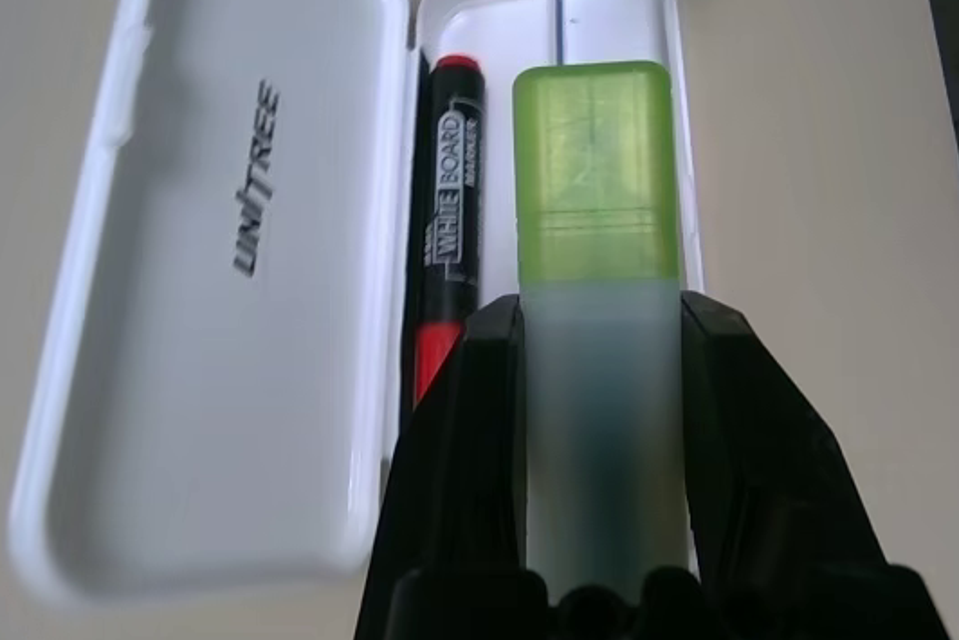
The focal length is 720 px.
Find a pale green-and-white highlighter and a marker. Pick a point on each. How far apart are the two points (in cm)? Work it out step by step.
Pale green-and-white highlighter: at (592, 164), depth ≈ 11.5 cm
Marker: at (447, 202), depth ≈ 21.3 cm
Offset in the image plane ≈ 3.7 cm
Depth offset = 21.3 − 11.5 = 9.8 cm
Straight-line distance = √(offset in the image plane² + depth offset²) = √(3.7² + 9.8²) = 10.5 cm
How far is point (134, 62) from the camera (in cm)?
14.7
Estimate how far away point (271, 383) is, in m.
0.17
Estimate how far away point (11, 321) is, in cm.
24.5
